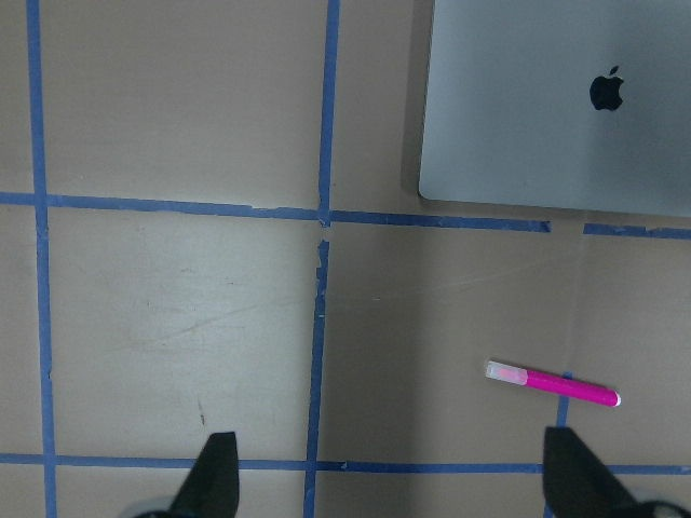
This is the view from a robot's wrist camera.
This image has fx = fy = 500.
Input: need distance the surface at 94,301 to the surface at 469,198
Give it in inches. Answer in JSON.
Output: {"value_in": 13.5}
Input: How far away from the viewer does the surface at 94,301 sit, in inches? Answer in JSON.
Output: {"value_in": 17.4}
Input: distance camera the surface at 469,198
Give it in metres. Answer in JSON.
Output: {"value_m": 0.439}
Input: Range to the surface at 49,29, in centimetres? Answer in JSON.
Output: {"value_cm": 40.2}
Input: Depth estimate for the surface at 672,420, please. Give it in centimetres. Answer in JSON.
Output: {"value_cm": 49.8}
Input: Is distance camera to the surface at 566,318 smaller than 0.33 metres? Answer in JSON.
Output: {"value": false}
